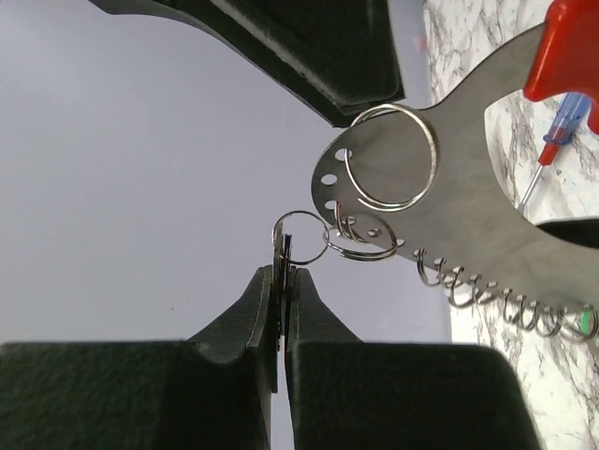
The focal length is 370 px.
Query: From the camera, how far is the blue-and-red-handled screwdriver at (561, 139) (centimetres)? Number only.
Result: 37.9
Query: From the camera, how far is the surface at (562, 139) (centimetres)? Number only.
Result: 37.8
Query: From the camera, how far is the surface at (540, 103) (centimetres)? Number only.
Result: 42.4
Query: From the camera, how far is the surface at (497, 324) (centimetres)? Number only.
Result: 51.6
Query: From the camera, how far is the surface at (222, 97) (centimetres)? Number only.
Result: 69.8
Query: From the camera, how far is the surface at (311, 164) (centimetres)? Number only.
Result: 68.9
